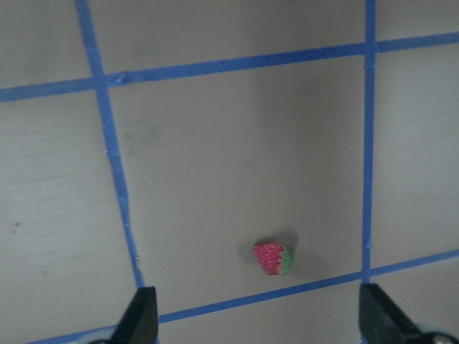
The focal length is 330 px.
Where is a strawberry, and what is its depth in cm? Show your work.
Location: (275, 256)
Opposite edges: (256, 258), (292, 258)
Apparent span = 292 - 256 = 36 px
Actual span ~ 3.5 cm
Distance from the camera = focal length * actual span / apparent span = 330 * 3.5 / 36 = 32.1 cm
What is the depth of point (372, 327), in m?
0.13
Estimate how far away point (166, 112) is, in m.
0.28
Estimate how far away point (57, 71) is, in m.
0.26
